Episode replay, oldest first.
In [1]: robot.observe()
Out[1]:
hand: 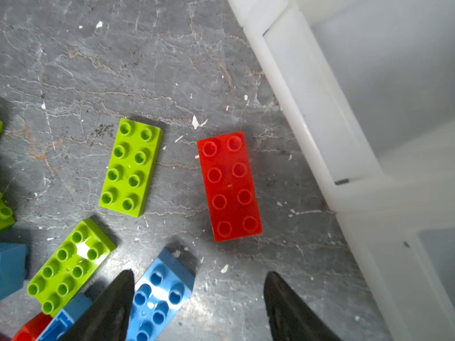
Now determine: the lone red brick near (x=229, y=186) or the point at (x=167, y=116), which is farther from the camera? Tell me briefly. Looks like the point at (x=167, y=116).
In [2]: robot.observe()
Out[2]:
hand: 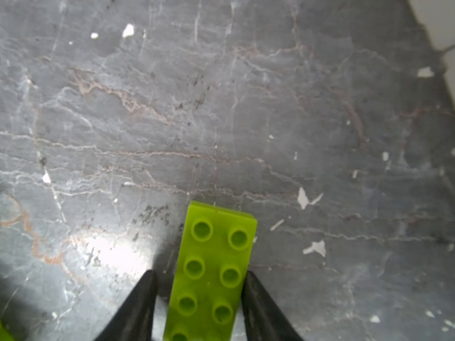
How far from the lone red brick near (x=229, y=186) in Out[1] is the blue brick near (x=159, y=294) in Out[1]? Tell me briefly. Straight line: 8.0 cm.
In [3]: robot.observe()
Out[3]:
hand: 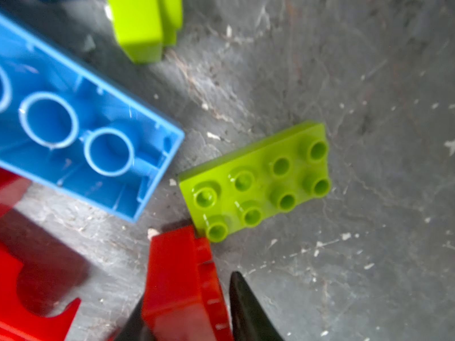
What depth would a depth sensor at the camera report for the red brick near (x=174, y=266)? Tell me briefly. Around 6.9 cm.
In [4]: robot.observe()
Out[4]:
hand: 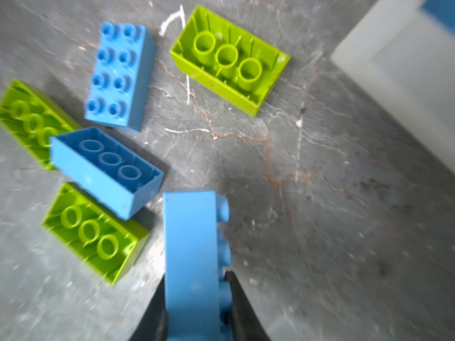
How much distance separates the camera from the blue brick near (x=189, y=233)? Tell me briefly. Somewhere near 6.7 cm.
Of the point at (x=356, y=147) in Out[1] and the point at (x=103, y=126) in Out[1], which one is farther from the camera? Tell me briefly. It would be the point at (x=103, y=126) in Out[1].
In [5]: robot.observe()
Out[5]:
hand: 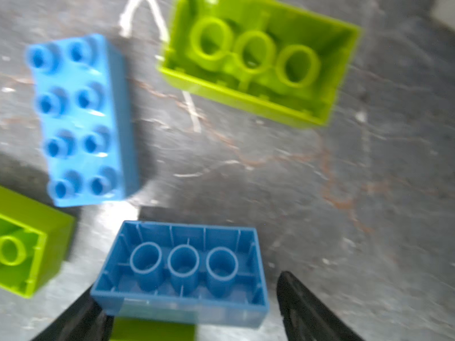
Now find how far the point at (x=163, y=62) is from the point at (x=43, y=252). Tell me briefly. I get 9.2 cm.
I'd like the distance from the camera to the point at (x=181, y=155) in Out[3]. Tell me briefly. It's roughly 7.9 cm from the lens.
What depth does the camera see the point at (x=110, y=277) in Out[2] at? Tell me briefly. The point at (x=110, y=277) in Out[2] sits about 9.1 cm away.
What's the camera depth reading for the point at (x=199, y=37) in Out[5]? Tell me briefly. Maybe 6.9 cm.
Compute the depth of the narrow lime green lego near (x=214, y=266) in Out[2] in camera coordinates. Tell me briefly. 8.3 cm, roughly.
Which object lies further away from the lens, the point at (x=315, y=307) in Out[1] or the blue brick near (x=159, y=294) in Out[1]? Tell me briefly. The point at (x=315, y=307) in Out[1] is the more distant one.
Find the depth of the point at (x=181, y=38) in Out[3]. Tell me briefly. Close to 6.6 cm.
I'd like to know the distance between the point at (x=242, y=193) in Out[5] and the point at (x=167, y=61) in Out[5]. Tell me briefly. ~6.4 cm
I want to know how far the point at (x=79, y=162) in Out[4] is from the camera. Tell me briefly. Somewhere near 10.4 cm.
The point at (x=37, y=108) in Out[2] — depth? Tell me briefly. The point at (x=37, y=108) in Out[2] sits about 8.0 cm away.
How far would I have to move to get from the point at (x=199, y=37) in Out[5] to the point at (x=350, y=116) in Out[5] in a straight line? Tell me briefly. Best guess: 7.6 cm.
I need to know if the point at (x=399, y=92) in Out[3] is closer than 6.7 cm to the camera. no
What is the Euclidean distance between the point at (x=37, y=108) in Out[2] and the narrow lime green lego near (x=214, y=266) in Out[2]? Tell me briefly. Close to 11.0 cm.
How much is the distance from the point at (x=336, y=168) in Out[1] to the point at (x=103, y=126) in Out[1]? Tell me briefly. About 16.3 cm apart.
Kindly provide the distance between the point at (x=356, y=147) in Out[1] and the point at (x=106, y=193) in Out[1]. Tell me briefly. My estimate is 15.3 cm.
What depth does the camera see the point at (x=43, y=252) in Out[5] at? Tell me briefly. It's 7.4 cm away.
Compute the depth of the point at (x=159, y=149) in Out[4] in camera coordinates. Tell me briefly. 13.4 cm or so.
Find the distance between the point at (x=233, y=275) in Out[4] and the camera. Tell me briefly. Depth: 8.8 cm.
